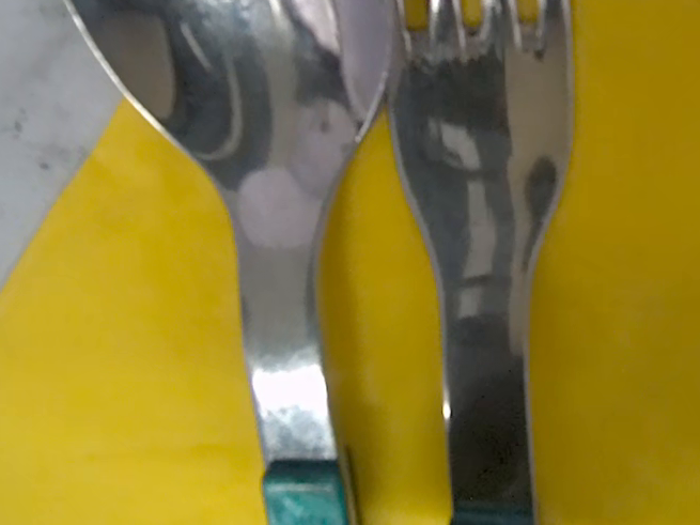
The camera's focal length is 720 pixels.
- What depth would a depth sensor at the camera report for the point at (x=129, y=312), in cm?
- approx. 11.8 centimeters
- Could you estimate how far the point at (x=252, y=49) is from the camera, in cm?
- approx. 8.1 centimeters
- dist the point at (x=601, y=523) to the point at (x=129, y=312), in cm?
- approx. 7.7 centimeters
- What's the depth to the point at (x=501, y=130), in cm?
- approx. 8.7 centimeters
